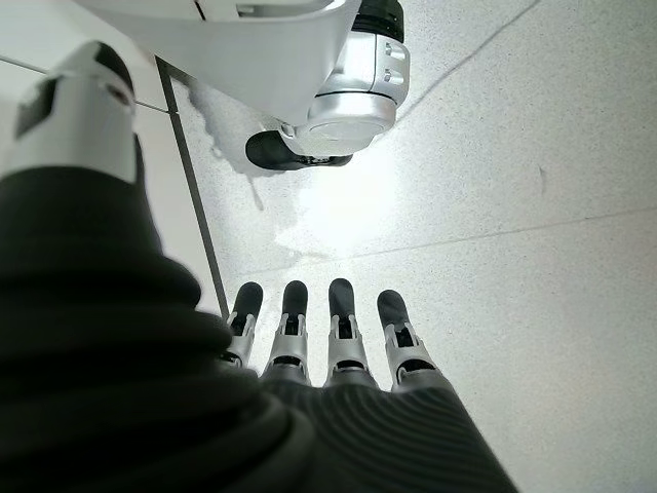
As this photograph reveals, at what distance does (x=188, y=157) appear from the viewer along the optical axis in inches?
21.02

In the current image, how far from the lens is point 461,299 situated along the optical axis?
0.61 meters

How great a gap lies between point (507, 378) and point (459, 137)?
0.48 meters

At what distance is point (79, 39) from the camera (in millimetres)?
306

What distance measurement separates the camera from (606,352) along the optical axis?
64.1cm

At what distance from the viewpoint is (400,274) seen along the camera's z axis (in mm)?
599

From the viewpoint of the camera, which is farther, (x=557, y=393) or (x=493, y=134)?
(x=557, y=393)

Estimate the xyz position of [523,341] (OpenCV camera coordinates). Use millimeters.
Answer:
(414, 218, 631)

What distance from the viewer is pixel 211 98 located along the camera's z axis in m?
0.52

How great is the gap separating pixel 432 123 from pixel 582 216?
1.038ft

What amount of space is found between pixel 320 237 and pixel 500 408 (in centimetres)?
50.6

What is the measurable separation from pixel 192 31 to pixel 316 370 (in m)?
0.64

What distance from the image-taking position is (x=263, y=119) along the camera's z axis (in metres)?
0.54

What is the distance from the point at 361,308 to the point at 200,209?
1.140 ft

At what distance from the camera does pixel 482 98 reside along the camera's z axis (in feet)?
1.75

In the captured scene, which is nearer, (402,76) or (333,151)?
(402,76)

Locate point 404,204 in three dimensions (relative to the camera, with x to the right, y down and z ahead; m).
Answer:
(0.174, -0.041, 0.570)

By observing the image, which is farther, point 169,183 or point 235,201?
point 235,201

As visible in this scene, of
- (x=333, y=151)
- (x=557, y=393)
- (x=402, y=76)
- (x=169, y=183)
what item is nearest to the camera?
(x=402, y=76)

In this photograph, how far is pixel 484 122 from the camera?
54.3 cm

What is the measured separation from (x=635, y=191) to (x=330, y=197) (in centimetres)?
53.0

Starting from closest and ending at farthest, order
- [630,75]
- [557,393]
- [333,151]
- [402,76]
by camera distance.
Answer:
[402,76]
[333,151]
[630,75]
[557,393]

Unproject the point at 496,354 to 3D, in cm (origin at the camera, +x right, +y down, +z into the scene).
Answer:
(36.6, 24.6, 63.7)
